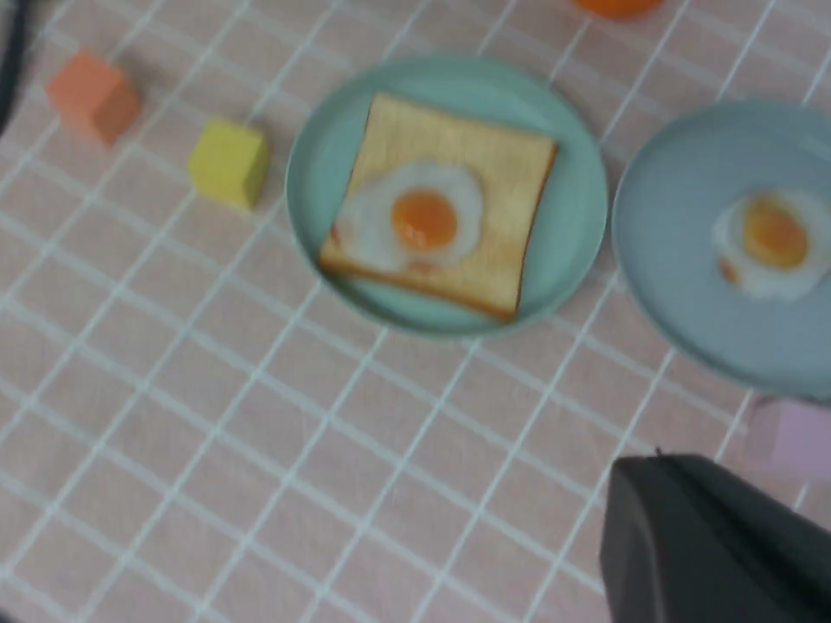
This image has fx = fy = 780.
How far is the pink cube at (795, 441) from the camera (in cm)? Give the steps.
Actual size ≈ 4.0 cm
Edge pixels: (789, 479), (802, 403)
Apparent size = √((802 - 789)² + (479 - 403)²) = 77 px
Distance = focal length × actual size / apparent size = 780 × 4.0 / 77 = 40.5 cm
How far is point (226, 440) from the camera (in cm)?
43.2
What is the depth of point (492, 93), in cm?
49.1
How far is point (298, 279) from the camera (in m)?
0.460
